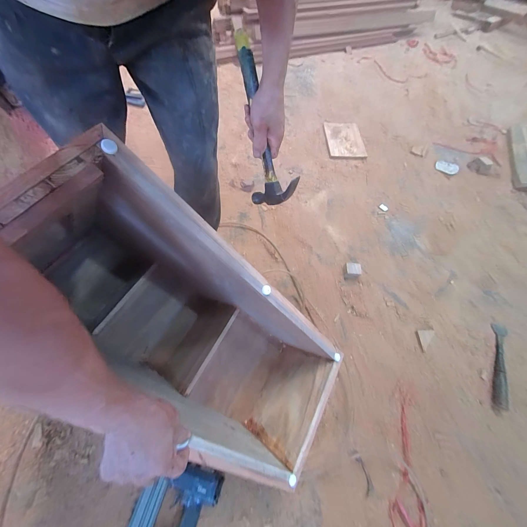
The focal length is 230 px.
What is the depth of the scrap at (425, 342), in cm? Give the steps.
Edge pixels: (425, 329), (425, 352)
Real size ≈ 8.2 cm
Apparent size = 352 - 329 = 23 px
Distance from the camera = focal length · real size / apparent size = 230 · 8.2 / 23 = 82.0 cm
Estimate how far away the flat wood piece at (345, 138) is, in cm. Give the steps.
Edge pixels: (324, 122), (366, 157)
Real size ≈ 32.3 cm
Apparent size = √((366 - 324)² + (157 - 122)²) = 55 px
Distance from the camera = focal length · real size / apparent size = 230 · 32.3 / 55 = 135.1 cm
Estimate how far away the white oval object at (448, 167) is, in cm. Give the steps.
Edge pixels: (434, 165), (459, 171)
Real size ≈ 13.9 cm
Apparent size = √((459 - 434)² + (171 - 165)²) = 26 px
Distance from the camera = focal length · real size / apparent size = 230 · 13.9 / 26 = 123.0 cm
